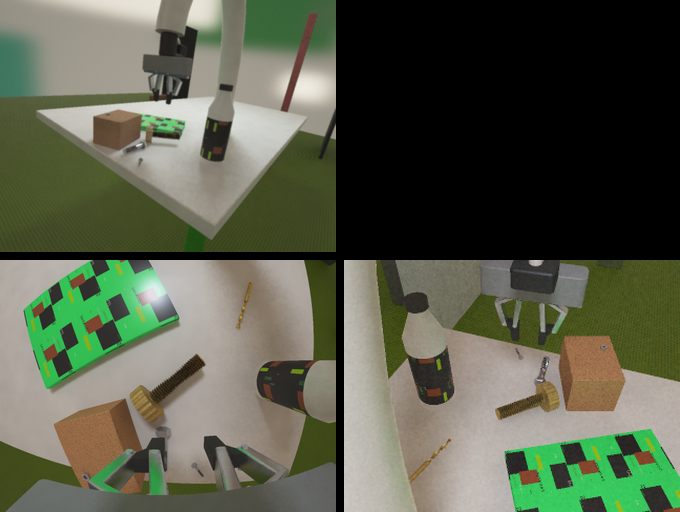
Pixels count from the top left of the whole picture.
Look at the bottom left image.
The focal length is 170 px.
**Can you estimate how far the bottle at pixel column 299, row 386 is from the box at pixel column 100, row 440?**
About 21.5 centimeters, straight-line.

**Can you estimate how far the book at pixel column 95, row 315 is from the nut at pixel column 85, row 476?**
About 21.6 centimeters, straight-line.

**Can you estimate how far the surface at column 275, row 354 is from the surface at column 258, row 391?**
About 7.0 centimeters, straight-line.

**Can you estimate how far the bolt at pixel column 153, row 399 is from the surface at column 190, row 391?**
About 6.0 centimeters, straight-line.

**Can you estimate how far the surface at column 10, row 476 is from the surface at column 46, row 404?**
About 191.7 centimeters, straight-line.

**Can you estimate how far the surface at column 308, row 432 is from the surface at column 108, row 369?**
About 148.9 centimeters, straight-line.

